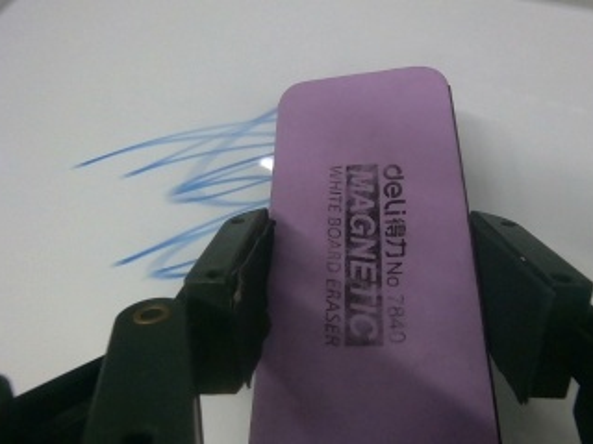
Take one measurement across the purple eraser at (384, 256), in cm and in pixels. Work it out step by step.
Physical span ≈ 4.1 cm
Edge pixels: (273, 256), (471, 256)
Apparent span = 471 - 273 = 198 px
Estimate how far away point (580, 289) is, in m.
0.063
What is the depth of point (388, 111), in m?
0.096
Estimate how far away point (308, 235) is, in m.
0.088
